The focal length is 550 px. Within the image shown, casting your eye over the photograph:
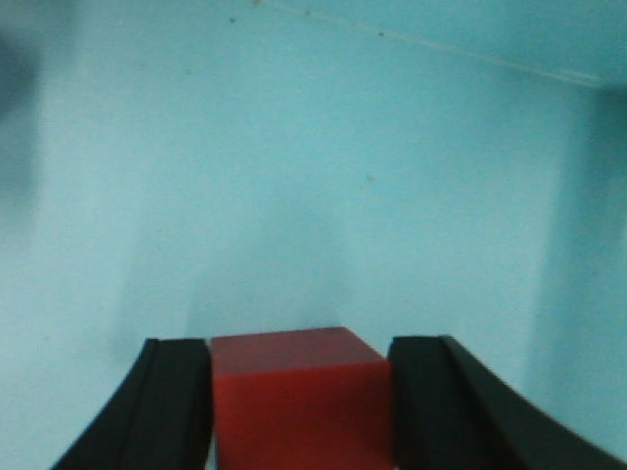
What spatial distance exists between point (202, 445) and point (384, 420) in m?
0.036

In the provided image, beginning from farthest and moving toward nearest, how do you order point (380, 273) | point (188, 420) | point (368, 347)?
point (380, 273) → point (368, 347) → point (188, 420)

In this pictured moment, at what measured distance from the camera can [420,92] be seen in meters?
0.154

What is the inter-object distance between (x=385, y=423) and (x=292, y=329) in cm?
4.3

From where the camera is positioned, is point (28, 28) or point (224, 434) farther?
point (28, 28)

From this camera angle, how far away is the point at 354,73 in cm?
14.9

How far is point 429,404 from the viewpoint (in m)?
0.098

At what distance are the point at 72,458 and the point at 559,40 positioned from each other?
13.8cm

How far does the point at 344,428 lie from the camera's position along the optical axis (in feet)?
0.357

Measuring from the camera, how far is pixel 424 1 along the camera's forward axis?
5.05 inches

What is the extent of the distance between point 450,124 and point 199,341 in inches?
3.62

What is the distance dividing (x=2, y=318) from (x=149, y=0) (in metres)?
0.086

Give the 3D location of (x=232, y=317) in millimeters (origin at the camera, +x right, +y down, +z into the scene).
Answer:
(-21, 22, 145)

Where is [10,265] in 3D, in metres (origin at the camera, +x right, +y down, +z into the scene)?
(-0.073, 0.007, 0.132)

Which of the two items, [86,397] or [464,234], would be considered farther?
[464,234]

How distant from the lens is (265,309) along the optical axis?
0.147 m

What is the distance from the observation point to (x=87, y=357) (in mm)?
137

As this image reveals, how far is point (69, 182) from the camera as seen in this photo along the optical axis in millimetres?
134

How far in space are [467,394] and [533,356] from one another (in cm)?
7.6

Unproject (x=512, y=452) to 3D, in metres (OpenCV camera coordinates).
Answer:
(0.027, 0.030, 0.078)

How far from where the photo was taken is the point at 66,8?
0.131m

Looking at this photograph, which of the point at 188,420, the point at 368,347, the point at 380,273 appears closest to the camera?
the point at 188,420
